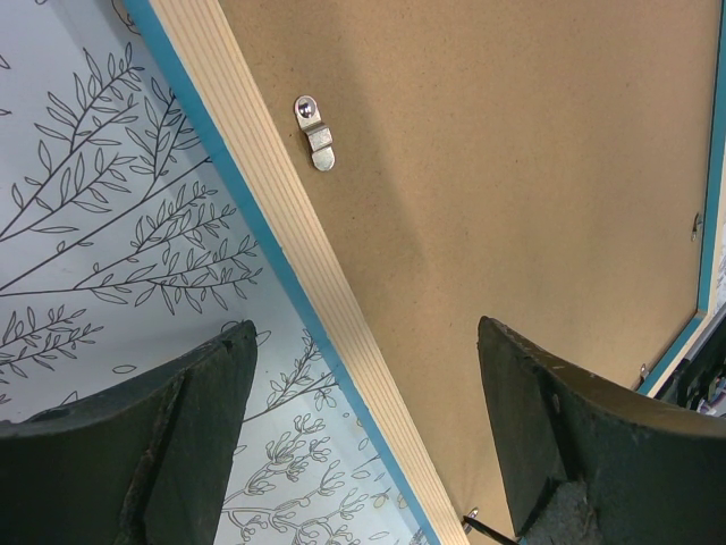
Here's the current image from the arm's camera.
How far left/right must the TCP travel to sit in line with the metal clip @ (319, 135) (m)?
Left 0.013 m.
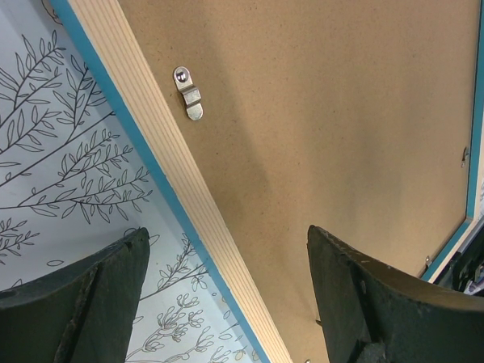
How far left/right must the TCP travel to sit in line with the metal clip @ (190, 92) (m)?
Left 0.015 m.
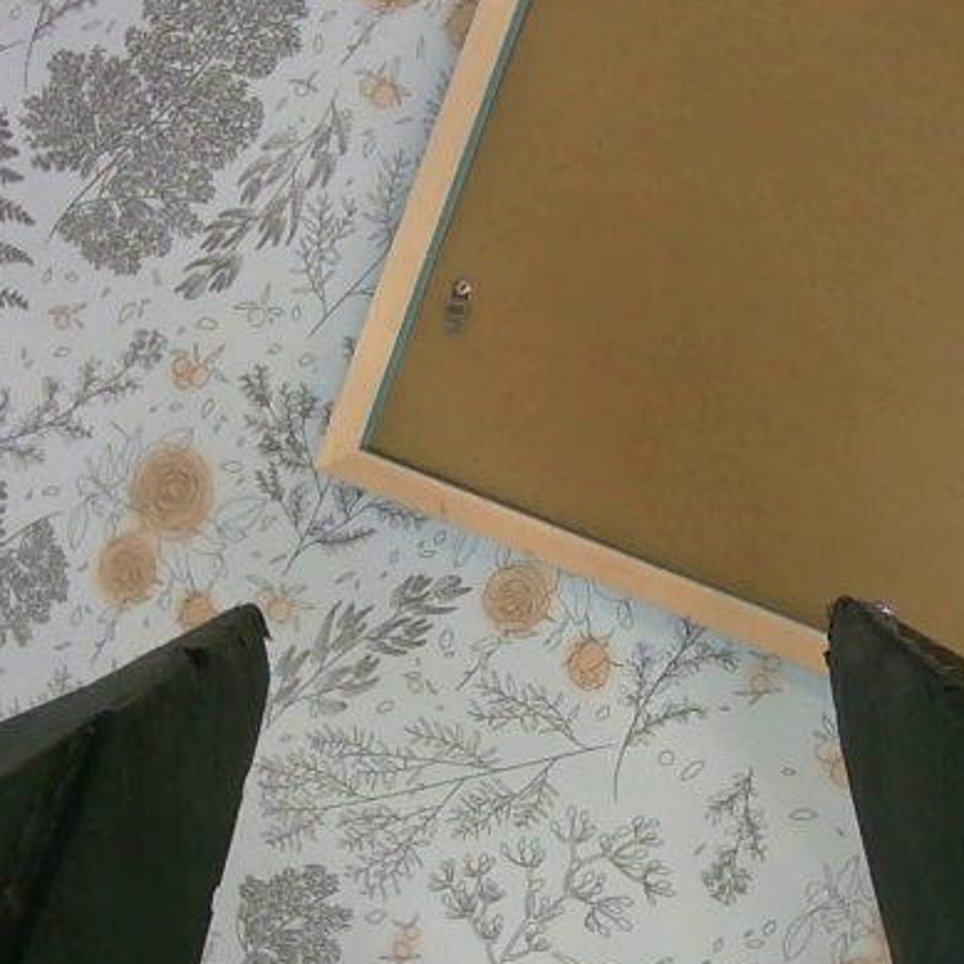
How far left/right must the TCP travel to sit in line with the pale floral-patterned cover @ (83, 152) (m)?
Left 0.208 m.
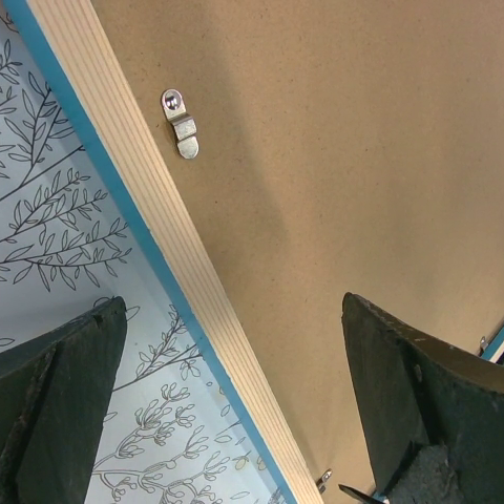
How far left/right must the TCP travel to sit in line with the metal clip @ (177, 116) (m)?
Left 0.017 m.
